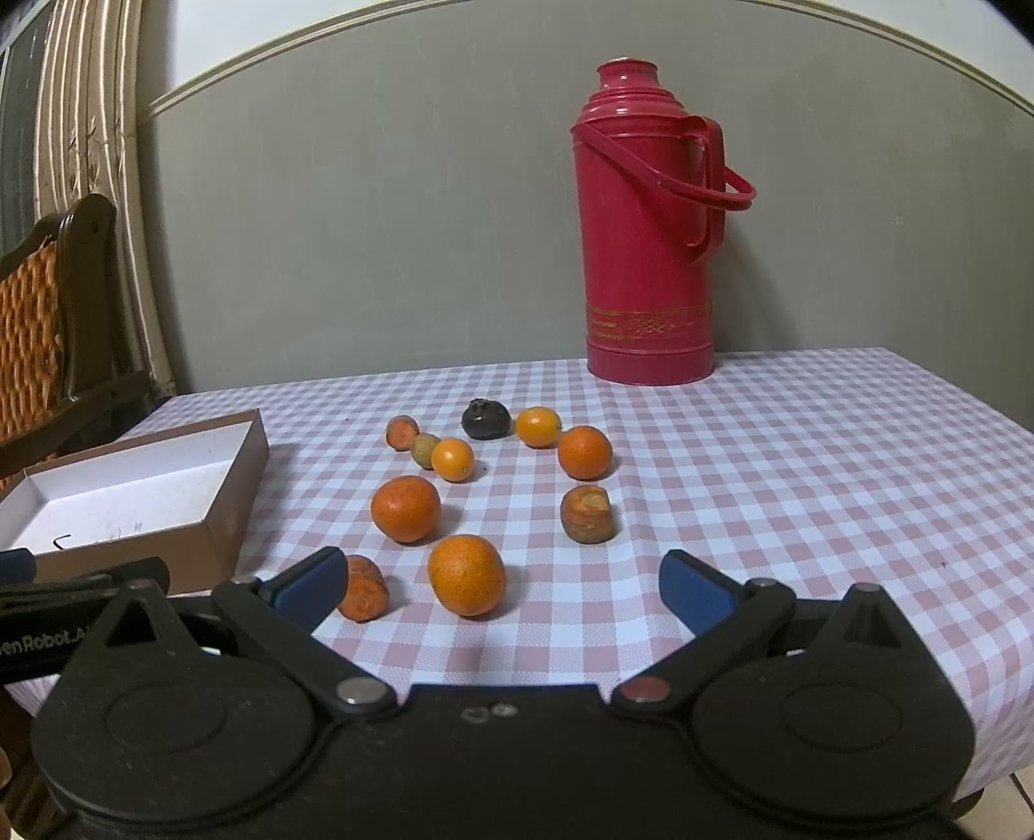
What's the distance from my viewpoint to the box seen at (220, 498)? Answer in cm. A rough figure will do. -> Around 27 cm
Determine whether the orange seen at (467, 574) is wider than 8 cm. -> No
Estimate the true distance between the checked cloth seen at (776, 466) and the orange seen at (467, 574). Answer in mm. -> Around 242 mm
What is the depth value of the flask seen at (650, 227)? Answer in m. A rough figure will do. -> Around 0.43 m
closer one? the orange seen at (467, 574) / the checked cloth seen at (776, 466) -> The orange
